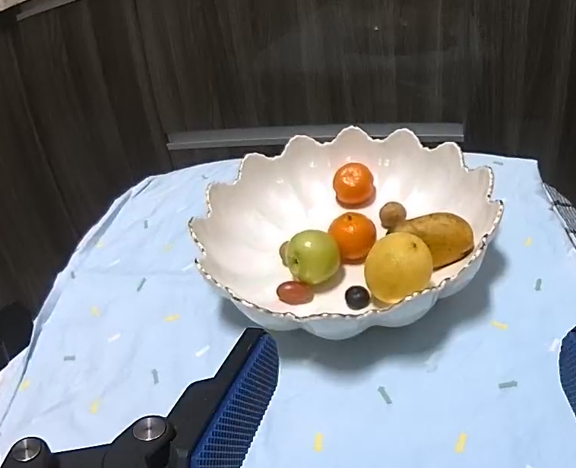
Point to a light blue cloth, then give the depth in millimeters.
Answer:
(381, 451), 287 millimeters

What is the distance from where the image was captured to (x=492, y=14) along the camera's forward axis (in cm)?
62.1

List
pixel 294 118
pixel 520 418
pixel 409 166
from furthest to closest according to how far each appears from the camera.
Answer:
pixel 294 118 > pixel 409 166 > pixel 520 418

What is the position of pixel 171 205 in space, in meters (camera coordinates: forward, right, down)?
(0.588, -0.151, -0.034)

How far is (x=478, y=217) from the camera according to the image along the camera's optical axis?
1.305ft

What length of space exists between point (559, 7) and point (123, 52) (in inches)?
31.03

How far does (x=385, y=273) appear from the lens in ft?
1.165

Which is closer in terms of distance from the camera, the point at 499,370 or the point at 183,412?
the point at 183,412

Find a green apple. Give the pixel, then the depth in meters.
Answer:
(312,255), 0.399 meters

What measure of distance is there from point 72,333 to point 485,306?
15.41 inches

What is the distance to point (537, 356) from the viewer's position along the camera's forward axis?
30.9 cm

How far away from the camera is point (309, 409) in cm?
32.8

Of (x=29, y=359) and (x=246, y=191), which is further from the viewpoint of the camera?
(x=246, y=191)

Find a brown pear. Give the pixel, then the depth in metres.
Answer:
(441,236), 0.382 metres

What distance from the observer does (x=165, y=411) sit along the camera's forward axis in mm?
348

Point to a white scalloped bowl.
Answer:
(251,208)

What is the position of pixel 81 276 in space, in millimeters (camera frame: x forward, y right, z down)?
(494, -237, 48)

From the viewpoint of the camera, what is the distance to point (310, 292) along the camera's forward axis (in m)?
0.409

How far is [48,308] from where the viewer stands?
0.459 metres

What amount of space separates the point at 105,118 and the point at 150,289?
61.5 centimetres

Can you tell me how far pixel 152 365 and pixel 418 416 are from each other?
22.6cm
